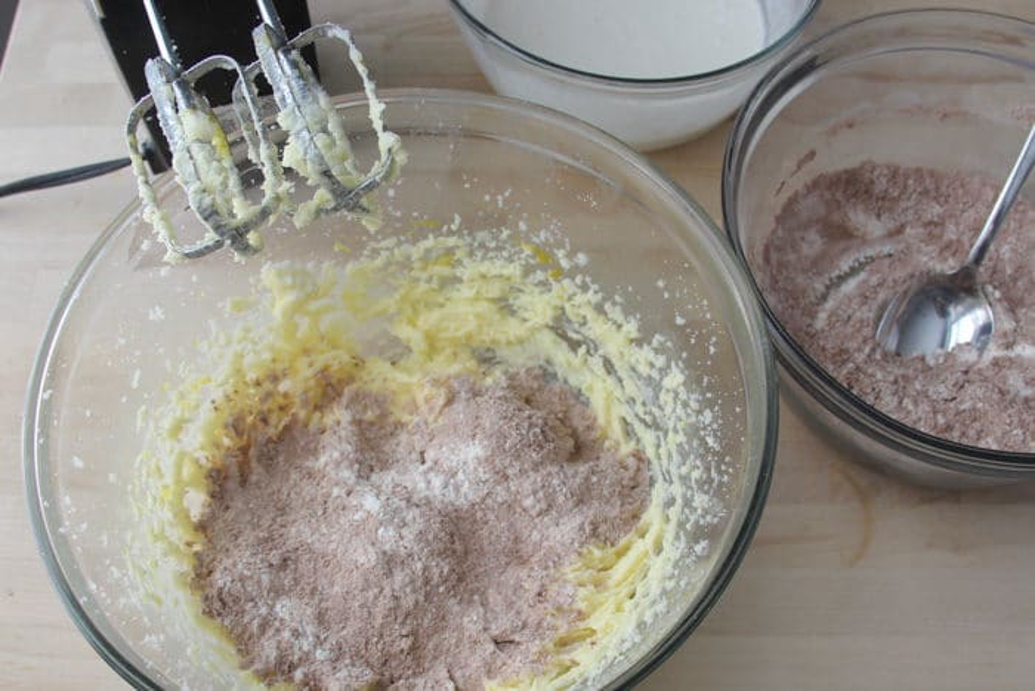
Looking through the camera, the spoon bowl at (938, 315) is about 58 cm away.
